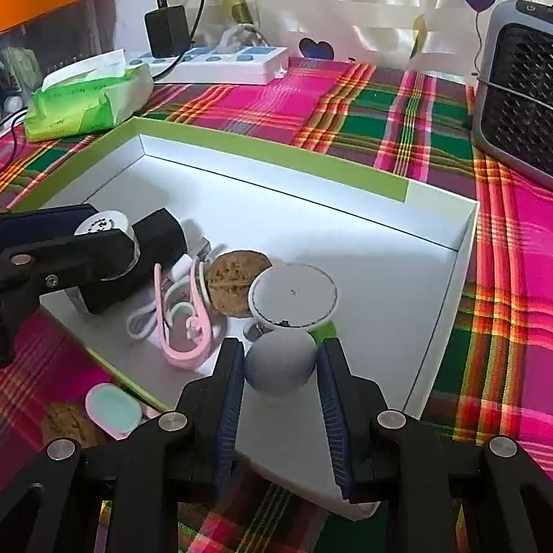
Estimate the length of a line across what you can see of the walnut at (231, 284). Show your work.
Physical size ≈ 2.8 cm
Edge pixels: (220, 313), (245, 250)
Size in pixels = √((245 − 220)² + (313 − 250)²) = 68 px
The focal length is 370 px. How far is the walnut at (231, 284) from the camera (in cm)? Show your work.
Distance = focal length × physical size ÷ size in pixels = 370 × 2.8 ÷ 68 = 15.2 cm
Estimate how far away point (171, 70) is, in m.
0.40
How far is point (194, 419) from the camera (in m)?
0.08
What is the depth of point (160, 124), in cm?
24.1
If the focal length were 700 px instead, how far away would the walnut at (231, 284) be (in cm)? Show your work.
Distance = focal length × physical size ÷ size in pixels = 700 × 2.8 ÷ 68 = 28.8 cm
